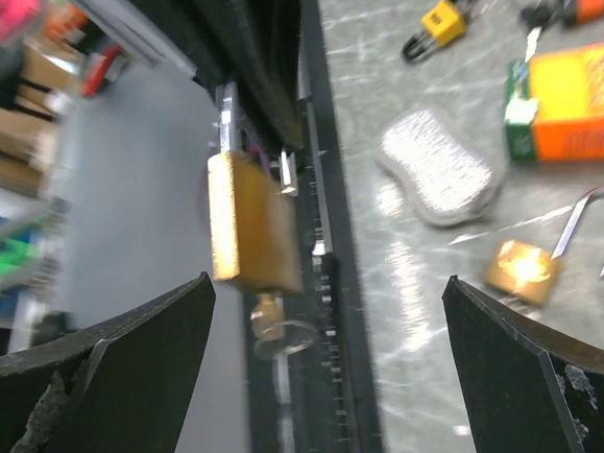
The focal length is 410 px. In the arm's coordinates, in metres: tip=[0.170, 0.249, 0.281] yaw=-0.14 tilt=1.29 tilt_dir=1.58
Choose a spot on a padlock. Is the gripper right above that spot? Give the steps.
Padlock: at (525, 271)
Spot straight below the gripper: (469, 359)
Gap right in the picture: about 0.060 m
Gap up in the picture: about 0.071 m
Picture right, in the arm's axes = (cos(yaw), sin(yaw)) = (cos(-0.14), sin(-0.14)) = (0.990, -0.140)
Picture up, in the arm's axes = (-sin(yaw), cos(yaw)) = (0.140, 0.990)
Move = gap right * picture right + gap up * picture up = 0.060 * (0.990, -0.140) + 0.071 * (0.140, 0.990) = (0.069, 0.062) m
New position = tip + move = (0.170, 0.249) + (0.069, 0.062) = (0.239, 0.311) m
Distance to move = sqrt(0.069^2 + 0.062^2) = 0.093 m
Lined up (within 0.02 m)? 0.093 >= 0.02, so no
